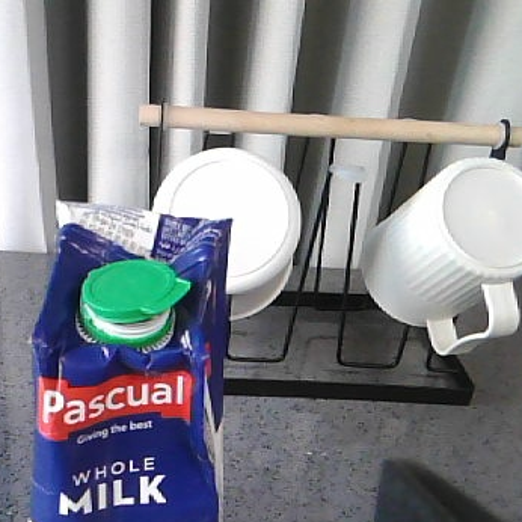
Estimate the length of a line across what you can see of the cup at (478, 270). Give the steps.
Physical size ≈ 9.2 cm
Opposite edges: (414, 195), (518, 317)
Size in the image = √((518 - 414)² + (317 - 195)²) = 160 px
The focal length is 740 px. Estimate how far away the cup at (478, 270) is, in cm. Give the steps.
Distance from the camera = focal length · physical size / size in the image = 740 · 9.2 / 160 = 42.5 cm
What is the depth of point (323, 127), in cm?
46.8
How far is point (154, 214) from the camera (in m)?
0.268
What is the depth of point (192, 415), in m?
0.240
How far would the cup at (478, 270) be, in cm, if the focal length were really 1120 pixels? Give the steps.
Distance from the camera = focal length · physical size / size in the image = 1120 · 9.2 / 160 = 64.4 cm
